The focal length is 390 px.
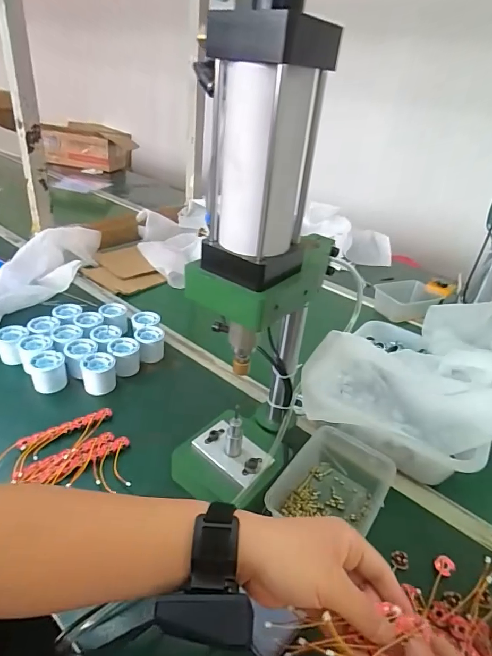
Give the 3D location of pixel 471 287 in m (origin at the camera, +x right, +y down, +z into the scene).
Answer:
(0.515, -0.092, 0.890)

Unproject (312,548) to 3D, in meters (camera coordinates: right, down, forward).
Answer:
(0.052, 0.172, 0.302)

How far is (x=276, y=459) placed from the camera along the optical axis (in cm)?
52.4

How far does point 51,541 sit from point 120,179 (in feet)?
7.049

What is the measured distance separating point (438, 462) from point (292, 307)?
1.093 ft

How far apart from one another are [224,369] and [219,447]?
9.45 inches

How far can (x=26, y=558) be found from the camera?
0.305 metres

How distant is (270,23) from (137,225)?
3.577ft

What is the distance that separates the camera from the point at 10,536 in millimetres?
308

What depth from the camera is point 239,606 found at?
0.914ft

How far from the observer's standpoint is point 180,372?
29.61 inches

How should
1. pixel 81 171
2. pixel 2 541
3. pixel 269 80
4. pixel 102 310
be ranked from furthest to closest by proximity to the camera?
pixel 81 171 > pixel 102 310 > pixel 2 541 > pixel 269 80

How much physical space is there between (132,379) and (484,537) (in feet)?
1.945

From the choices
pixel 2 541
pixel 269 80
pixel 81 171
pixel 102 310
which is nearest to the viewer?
pixel 269 80

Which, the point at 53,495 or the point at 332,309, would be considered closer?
the point at 53,495

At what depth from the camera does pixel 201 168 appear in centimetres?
158.9

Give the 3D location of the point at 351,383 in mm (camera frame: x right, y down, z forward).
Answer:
(172, 90, 633)

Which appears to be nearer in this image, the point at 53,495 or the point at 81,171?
the point at 53,495

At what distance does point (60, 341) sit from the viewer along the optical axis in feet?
2.325

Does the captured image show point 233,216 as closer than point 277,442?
Yes

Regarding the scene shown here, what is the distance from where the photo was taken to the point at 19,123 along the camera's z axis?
884 mm

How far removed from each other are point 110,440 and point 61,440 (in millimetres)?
74

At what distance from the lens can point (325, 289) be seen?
1.142 meters
